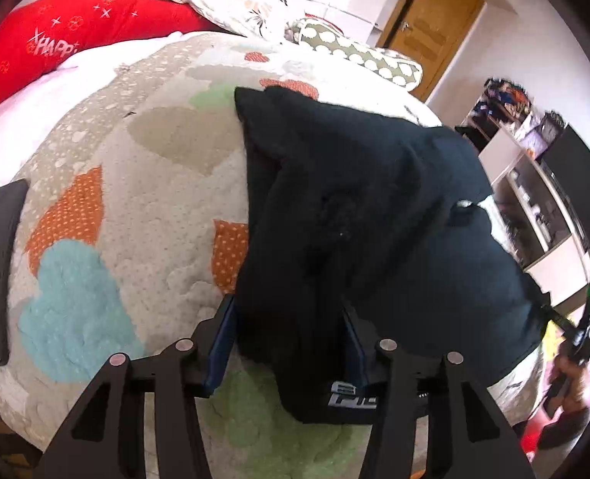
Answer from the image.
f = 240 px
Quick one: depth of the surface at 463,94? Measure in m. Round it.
around 1.85 m
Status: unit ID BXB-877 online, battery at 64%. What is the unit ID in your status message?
The unit ID is BXB-877.
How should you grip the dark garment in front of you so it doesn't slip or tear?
Pinch the fabric gently but firmly.
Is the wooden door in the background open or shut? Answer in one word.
Shut
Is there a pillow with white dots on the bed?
Yes, there is a pillow with white dots near the far end of the bed.
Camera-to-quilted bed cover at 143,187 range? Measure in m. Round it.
around 0.14 m
